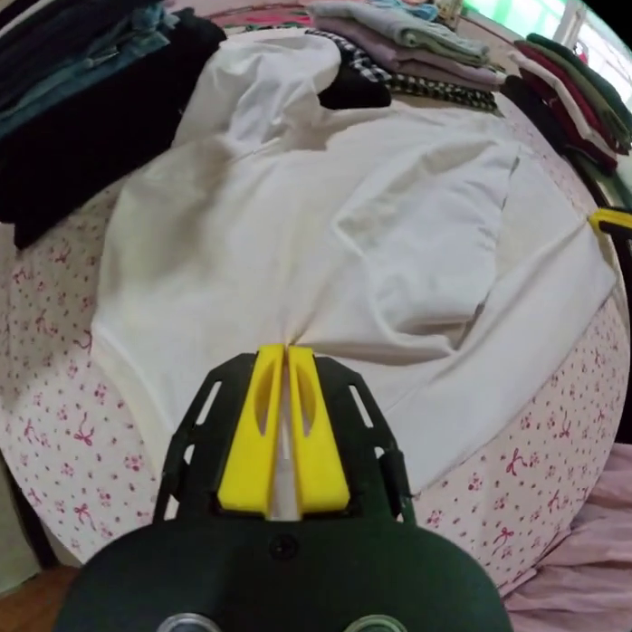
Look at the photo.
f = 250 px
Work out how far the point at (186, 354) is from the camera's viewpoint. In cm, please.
20.1
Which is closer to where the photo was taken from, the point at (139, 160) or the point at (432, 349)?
point at (432, 349)
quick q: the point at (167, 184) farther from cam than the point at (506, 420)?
Yes
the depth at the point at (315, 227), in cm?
25.2
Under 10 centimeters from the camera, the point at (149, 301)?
No
